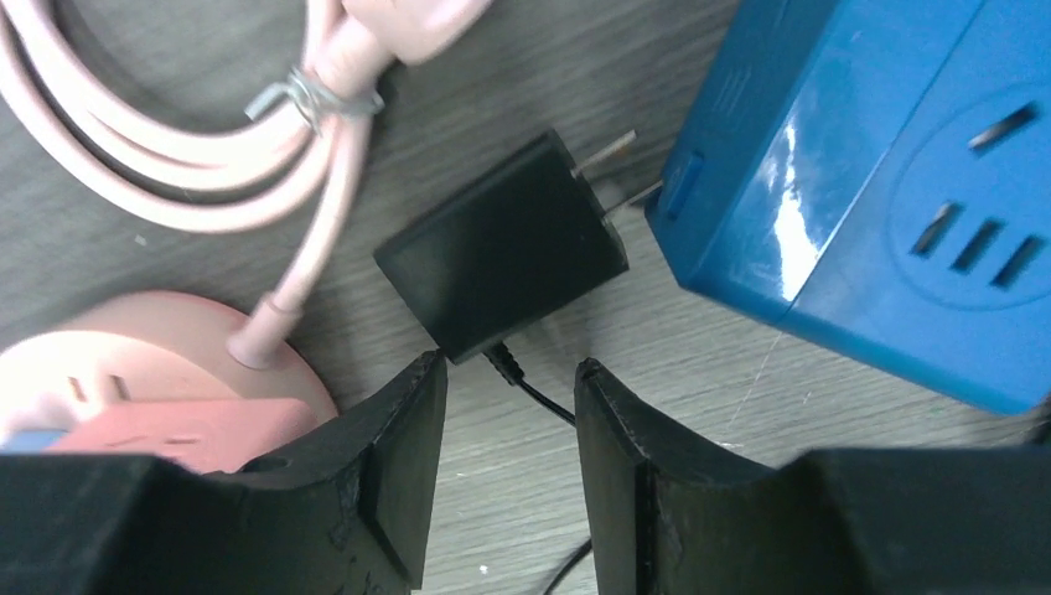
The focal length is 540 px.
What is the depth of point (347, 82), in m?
0.118
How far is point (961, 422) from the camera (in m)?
0.147
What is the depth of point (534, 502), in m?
0.173
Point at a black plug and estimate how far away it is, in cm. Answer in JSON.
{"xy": [512, 248], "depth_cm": 11.5}
